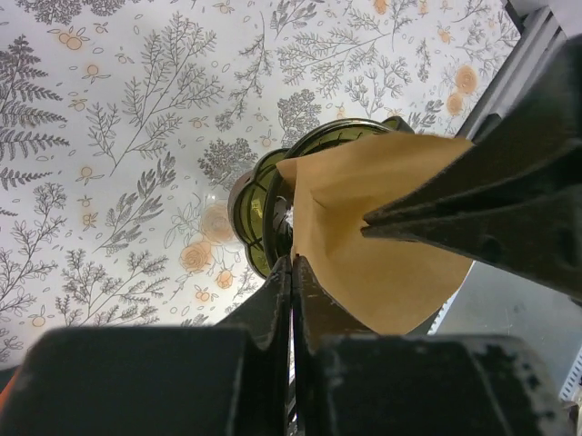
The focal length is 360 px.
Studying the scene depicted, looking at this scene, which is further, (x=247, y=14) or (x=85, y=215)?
(x=247, y=14)

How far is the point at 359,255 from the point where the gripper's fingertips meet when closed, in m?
0.06

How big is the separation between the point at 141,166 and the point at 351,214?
0.22 metres

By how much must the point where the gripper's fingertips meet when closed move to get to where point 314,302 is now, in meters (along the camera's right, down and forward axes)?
(0.007, 0.003, -0.053)

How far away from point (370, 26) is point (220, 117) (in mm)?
217

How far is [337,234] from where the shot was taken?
19.6cm

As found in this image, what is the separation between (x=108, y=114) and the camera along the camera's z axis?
1.029 feet

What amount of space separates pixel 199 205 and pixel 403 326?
0.23 m

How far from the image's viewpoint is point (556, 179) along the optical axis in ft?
0.27

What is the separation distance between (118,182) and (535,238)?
1.061 ft

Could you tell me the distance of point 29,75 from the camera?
0.29 m

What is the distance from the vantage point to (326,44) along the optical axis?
1.303ft

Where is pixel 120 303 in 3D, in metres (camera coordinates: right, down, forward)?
(-0.163, 0.079, 0.329)

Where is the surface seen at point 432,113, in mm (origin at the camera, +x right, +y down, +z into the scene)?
(179, -138, 467)

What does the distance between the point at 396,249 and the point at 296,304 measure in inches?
4.62

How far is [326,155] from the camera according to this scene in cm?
16.8

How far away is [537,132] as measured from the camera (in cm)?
8.3

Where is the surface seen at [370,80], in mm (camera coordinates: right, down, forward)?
(88, -166, 424)

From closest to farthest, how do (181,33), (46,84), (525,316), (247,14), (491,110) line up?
(46,84) → (181,33) → (247,14) → (491,110) → (525,316)

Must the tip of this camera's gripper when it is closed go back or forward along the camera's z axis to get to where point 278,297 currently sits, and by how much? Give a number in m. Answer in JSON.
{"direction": "back", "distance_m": 0.050}

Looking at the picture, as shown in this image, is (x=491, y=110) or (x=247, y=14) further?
(x=491, y=110)

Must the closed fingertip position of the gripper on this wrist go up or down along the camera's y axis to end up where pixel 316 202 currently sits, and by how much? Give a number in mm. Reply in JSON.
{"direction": "up", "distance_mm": 28}

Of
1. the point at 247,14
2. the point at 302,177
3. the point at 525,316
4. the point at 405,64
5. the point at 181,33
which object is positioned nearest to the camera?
the point at 302,177

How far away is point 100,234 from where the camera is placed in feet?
1.04

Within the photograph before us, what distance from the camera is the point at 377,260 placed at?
19.9 cm

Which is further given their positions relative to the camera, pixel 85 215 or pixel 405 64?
pixel 405 64

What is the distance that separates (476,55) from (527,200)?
49.6 centimetres
